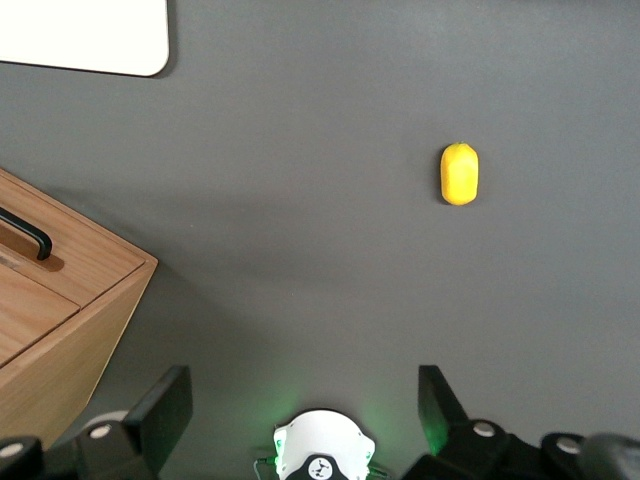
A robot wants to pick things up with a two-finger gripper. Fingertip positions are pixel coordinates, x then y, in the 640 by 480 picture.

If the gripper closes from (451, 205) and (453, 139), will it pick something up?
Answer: Yes

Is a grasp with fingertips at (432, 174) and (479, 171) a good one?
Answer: Yes

